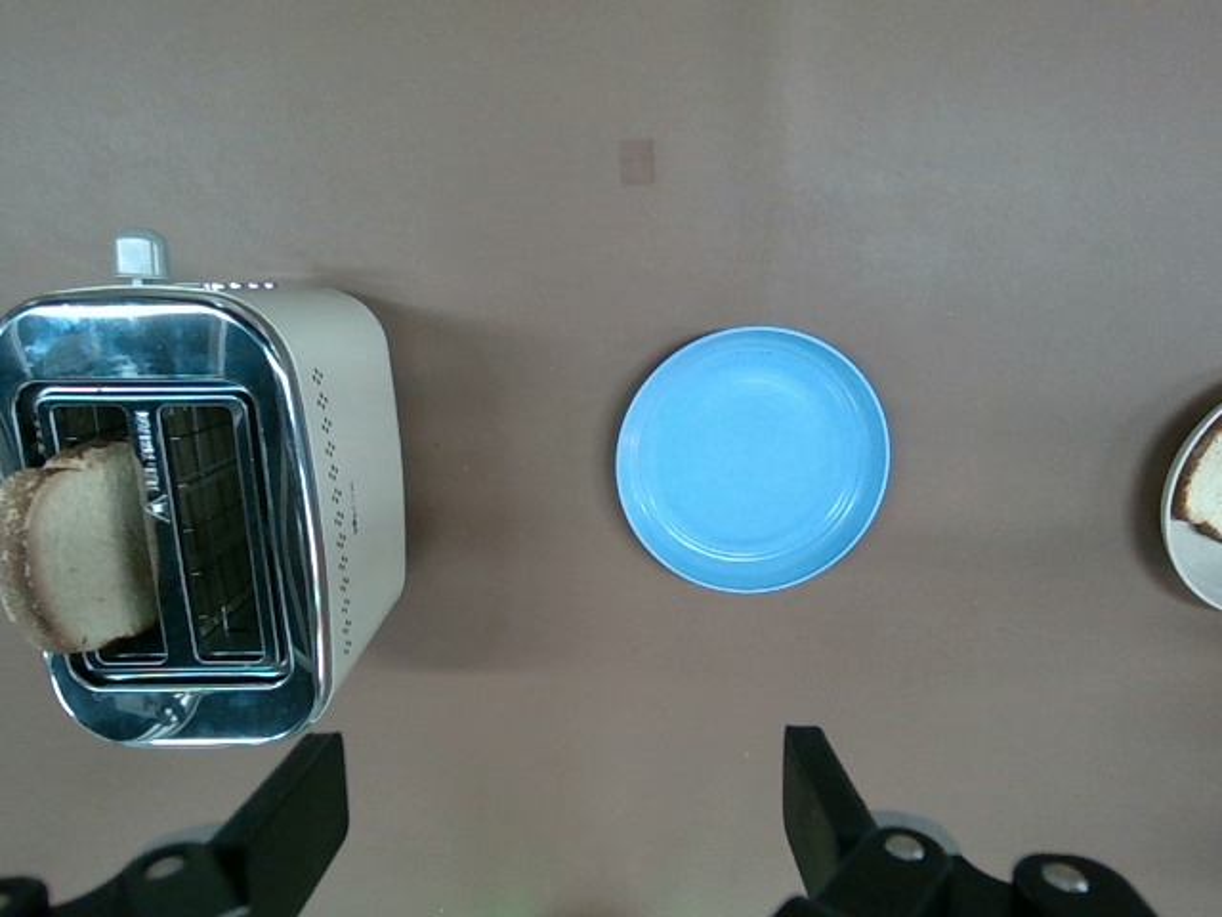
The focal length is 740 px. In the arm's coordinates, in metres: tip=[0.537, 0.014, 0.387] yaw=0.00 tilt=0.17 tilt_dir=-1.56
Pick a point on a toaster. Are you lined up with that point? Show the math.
Toaster: pixel (249, 392)
Spot straight below the gripper: (601, 414)
Error right in the image: about -0.167 m
Error up in the image: about 0.049 m
Image right, in the arm's axes = (cos(yaw), sin(yaw)) = (cos(0.00), sin(0.00)) = (1.000, 0.000)
Image up, in the arm's axes = (-sin(yaw), cos(yaw)) = (0.000, 1.000)
Move = error right * image right + error up * image up = -0.167 * (1.000, 0.000) + 0.049 * (0.000, 1.000) = (-0.167, 0.049) m
Goal = tip + move = (0.537, 0.014) + (-0.167, 0.049) = (0.370, 0.063) m
Length of the move = sqrt((-0.167)^2 + 0.049^2) = 0.174 m
Lined up (within 0.02 m)? 0.174 >= 0.02, so no
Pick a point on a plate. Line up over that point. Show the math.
Plate: pixel (753, 453)
Spot straight below the gripper: (601, 414)
Error right in the image: about 0.112 m
Error up in the image: about -0.031 m
Image right, in the arm's axes = (cos(yaw), sin(yaw)) = (cos(0.00), sin(0.00)) = (1.000, 0.000)
Image up, in the arm's axes = (-sin(yaw), cos(yaw)) = (0.000, 1.000)
Move = error right * image right + error up * image up = 0.112 * (1.000, 0.000) + (-0.031) * (0.000, 1.000) = (0.112, -0.031) m
Goal = tip + move = (0.537, 0.014) + (0.112, -0.031) = (0.649, -0.017) m
Length of the move = sqrt(0.112^2 + (-0.031)^2) = 0.116 m
Lined up before the move (within 0.02 m)? 0.116 >= 0.02, so no
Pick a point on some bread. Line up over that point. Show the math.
Bread: pixel (79, 583)
Spot straight below the gripper: (601, 414)
Error right in the image: about -0.251 m
Error up in the image: about -0.038 m
Image right, in the arm's axes = (cos(yaw), sin(yaw)) = (cos(0.00), sin(0.00)) = (1.000, 0.000)
Image up, in the arm's axes = (-sin(yaw), cos(yaw)) = (0.000, 1.000)
Move = error right * image right + error up * image up = -0.251 * (1.000, 0.000) + (-0.038) * (0.000, 1.000) = (-0.251, -0.038) m
Goal = tip + move = (0.537, 0.014) + (-0.251, -0.038) = (0.286, -0.024) m
Length of the move = sqrt((-0.251)^2 + (-0.038)^2) = 0.254 m
Lined up before the move (within 0.02 m)? 0.254 >= 0.02, so no
